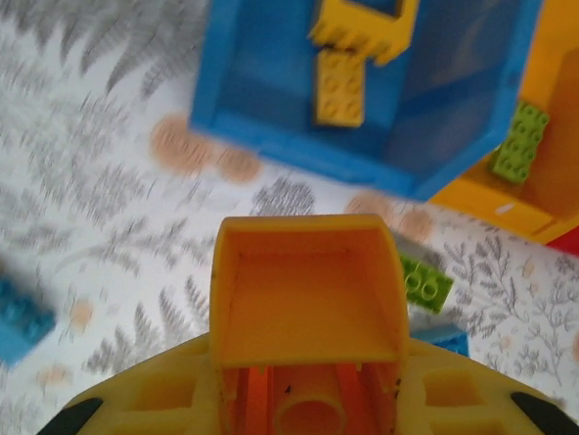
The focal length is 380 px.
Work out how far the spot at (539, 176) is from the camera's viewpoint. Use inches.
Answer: about 12.1 in
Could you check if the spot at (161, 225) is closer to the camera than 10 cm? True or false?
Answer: false
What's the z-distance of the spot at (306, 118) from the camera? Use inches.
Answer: about 10.8 in
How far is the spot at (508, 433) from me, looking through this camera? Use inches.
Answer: about 2.1 in
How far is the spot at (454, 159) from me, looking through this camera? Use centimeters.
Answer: about 20.5 cm
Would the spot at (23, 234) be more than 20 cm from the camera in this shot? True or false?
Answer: true
